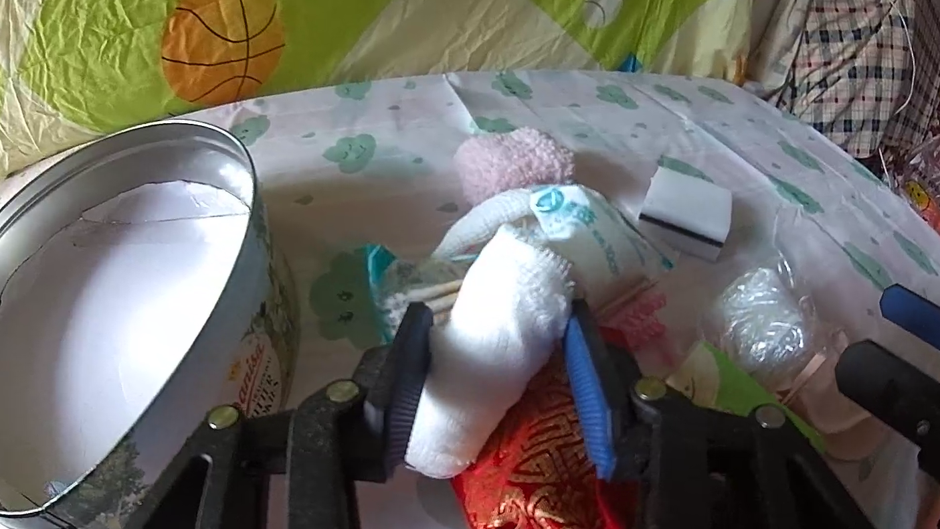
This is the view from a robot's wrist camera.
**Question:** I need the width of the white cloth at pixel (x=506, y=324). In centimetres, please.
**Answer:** 3.1 cm or so.

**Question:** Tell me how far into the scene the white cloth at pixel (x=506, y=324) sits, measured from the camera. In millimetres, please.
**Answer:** It's 107 mm away.

